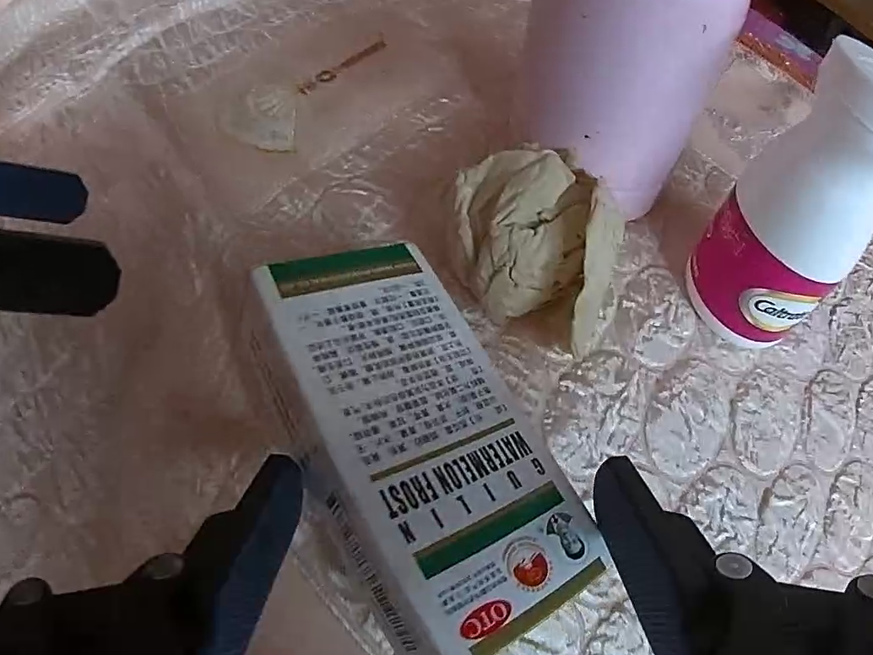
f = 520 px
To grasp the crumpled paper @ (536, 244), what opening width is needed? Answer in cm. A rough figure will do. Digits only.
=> 5
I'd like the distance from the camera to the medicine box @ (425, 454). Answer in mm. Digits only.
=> 112
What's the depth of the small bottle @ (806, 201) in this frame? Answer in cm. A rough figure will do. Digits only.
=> 12
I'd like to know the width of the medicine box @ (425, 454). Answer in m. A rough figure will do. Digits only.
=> 0.05
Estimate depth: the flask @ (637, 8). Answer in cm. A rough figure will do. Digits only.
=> 12
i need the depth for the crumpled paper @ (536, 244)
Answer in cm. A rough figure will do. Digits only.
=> 14
